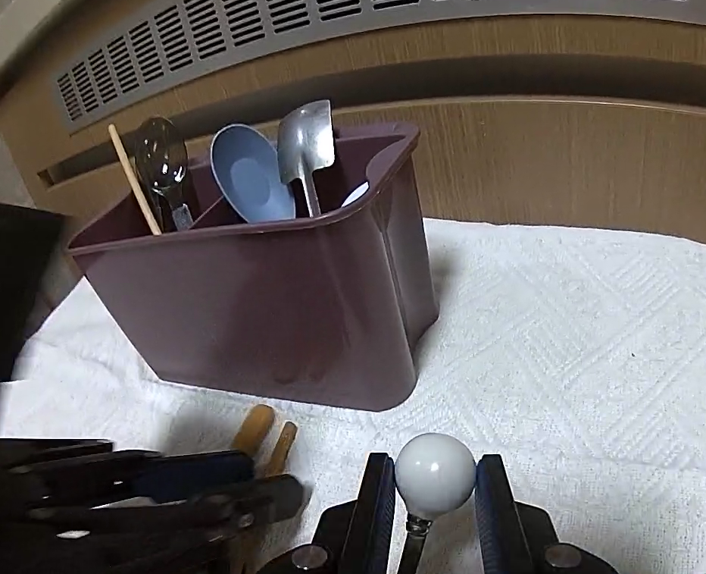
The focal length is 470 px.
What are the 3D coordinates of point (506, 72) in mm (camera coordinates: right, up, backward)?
(86, 133, -251)

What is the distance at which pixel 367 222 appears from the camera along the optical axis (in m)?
0.16

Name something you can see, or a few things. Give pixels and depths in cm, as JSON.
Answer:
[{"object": "wooden stick", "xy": [134, 180], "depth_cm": 27.4}, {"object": "white towel", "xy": [588, 347], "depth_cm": 20.5}, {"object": "metal scoop", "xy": [306, 139], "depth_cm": 22.2}, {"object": "blue spoon", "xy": [251, 177], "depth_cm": 22.8}, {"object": "purple utensil caddy", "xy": [278, 302], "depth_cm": 18.8}]

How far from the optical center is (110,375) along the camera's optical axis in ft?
0.99

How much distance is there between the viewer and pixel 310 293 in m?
0.18

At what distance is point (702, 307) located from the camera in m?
0.20

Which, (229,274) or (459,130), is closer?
(229,274)

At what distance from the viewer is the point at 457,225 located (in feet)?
1.04

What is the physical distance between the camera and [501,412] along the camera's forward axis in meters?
0.19

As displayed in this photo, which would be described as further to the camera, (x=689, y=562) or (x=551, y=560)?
(x=689, y=562)

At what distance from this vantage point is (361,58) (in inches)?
11.00

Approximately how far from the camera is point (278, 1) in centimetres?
27.3

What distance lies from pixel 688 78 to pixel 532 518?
255 millimetres

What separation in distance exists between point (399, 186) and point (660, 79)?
0.560 ft

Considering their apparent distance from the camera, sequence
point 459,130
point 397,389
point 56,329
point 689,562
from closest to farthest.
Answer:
point 689,562 < point 397,389 < point 459,130 < point 56,329

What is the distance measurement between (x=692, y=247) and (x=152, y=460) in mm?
319

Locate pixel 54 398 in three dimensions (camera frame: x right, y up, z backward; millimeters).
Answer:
(-238, -76, -305)

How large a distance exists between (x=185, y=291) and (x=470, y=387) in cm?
13.8
